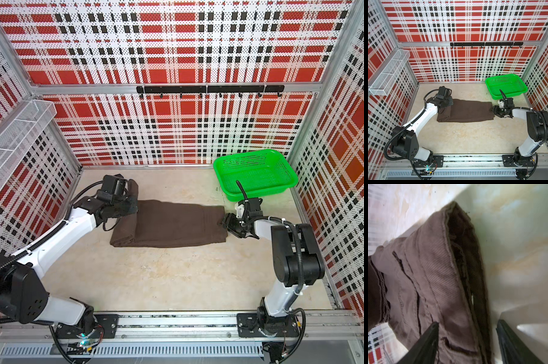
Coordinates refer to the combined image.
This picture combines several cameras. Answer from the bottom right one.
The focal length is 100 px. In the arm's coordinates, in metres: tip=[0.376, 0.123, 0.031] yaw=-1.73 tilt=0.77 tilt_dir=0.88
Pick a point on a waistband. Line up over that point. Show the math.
Waistband: at (440, 271)
Going straight down, the gripper lands at: (467, 330)
Error right in the picture ~ -0.016 m
Error up in the picture ~ 0.053 m
Picture right, in the arm's axes = (cos(yaw), sin(yaw)) = (cos(-1.73), sin(-1.73)) = (-0.159, -0.987)
Picture up, in the arm's axes = (-sin(yaw), cos(yaw)) = (0.987, -0.159)
Move = error right * picture right + error up * picture up = -0.016 * (-0.159, -0.987) + 0.053 * (0.987, -0.159) = (0.055, 0.007) m
New position = tip + move = (0.376, 0.123) + (0.055, 0.007) = (0.431, 0.130) m
Distance to move = sqrt(0.055**2 + 0.007**2) = 0.055 m
Lined up already (within 0.02 m)? 0.055 >= 0.02, so no
